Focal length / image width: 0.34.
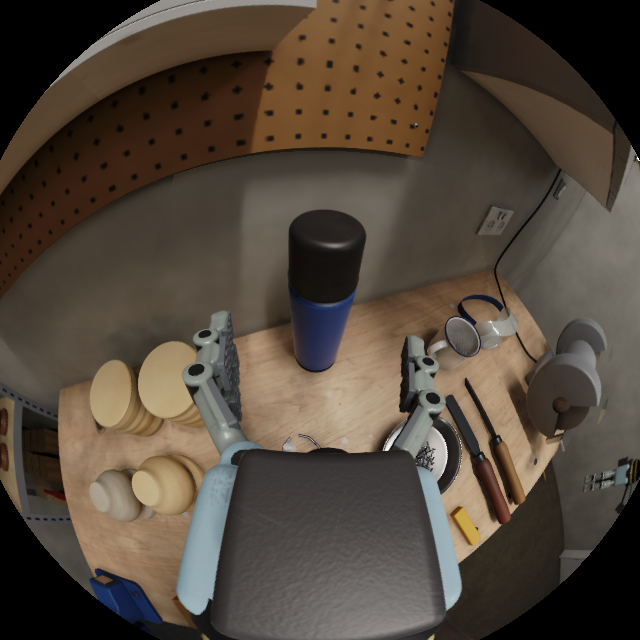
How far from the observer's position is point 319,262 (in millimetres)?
167

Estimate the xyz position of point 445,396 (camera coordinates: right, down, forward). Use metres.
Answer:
(0.245, 0.150, 0.354)

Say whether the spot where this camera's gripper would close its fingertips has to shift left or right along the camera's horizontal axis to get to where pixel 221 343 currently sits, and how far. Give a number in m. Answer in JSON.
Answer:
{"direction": "left", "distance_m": 0.050}

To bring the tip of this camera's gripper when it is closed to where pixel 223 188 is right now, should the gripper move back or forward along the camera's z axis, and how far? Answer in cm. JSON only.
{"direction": "forward", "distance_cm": 3.3}

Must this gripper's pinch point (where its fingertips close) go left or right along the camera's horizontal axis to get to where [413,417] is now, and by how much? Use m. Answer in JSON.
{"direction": "right", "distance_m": 0.040}

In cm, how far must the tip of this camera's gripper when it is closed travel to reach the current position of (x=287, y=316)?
27.3

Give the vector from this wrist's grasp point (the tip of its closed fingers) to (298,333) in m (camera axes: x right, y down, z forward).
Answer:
(-0.028, 0.001, 0.131)

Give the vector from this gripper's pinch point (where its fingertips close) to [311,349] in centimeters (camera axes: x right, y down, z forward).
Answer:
(-1.1, 2.4, 14.8)

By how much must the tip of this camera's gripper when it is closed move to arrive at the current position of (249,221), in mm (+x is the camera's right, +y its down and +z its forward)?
(-82, -131, 79)

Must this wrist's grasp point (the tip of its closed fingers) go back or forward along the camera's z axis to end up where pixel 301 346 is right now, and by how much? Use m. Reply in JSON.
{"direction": "forward", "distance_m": 0.156}

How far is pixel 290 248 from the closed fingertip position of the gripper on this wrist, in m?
0.088

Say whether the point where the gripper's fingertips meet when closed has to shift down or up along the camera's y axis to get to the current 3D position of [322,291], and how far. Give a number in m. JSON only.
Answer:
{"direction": "up", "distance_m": 0.042}

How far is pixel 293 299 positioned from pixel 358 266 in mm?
77

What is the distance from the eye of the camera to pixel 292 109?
119mm

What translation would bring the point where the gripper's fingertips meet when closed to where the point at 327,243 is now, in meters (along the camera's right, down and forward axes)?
(0.006, -0.074, 0.012)

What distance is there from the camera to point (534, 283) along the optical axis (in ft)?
3.358

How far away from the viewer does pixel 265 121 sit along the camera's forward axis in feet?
0.401

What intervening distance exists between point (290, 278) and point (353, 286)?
63 millimetres

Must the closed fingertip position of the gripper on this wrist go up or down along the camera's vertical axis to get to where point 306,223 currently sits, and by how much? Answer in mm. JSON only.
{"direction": "up", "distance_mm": 98}

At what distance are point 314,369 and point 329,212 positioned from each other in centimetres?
25.2
